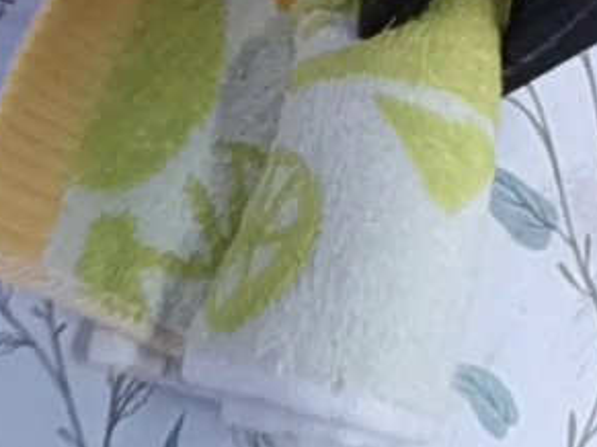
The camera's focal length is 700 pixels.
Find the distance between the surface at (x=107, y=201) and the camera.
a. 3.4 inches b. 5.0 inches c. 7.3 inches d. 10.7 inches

b

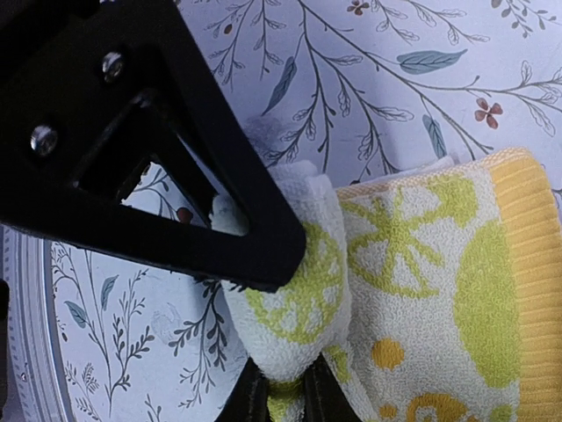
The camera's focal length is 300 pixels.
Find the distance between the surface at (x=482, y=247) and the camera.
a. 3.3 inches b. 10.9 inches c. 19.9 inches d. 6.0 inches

a

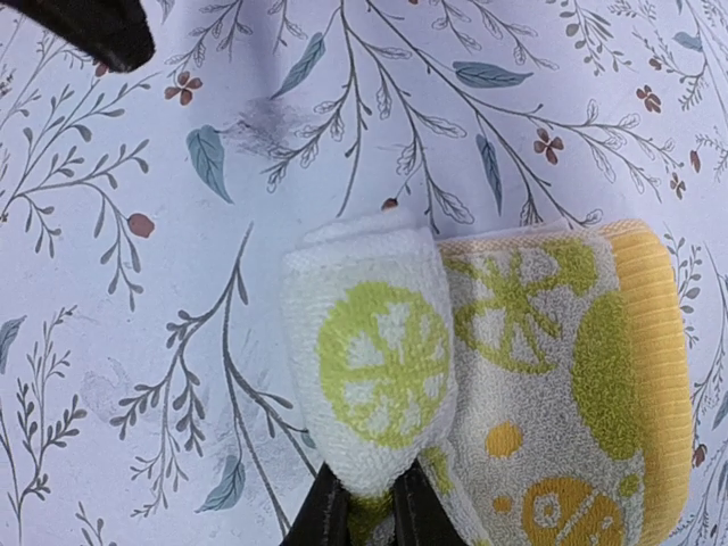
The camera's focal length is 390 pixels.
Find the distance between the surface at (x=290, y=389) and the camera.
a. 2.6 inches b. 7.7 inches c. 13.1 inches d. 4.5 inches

d

